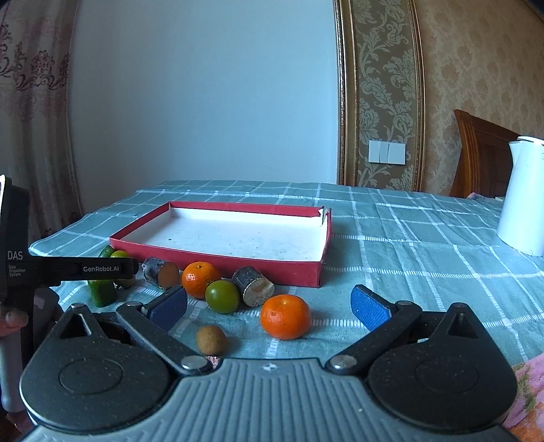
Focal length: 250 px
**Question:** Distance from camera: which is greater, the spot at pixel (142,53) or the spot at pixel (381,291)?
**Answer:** the spot at pixel (142,53)

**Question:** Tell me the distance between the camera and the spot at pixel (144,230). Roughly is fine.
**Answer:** about 418 millimeters

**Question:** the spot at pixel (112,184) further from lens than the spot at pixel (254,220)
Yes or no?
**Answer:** yes

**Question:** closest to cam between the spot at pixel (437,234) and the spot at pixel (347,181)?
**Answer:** the spot at pixel (437,234)

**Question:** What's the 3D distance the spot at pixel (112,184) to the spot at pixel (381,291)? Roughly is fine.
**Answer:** about 1165 millimeters

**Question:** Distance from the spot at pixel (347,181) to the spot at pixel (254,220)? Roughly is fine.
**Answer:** about 612 millimeters

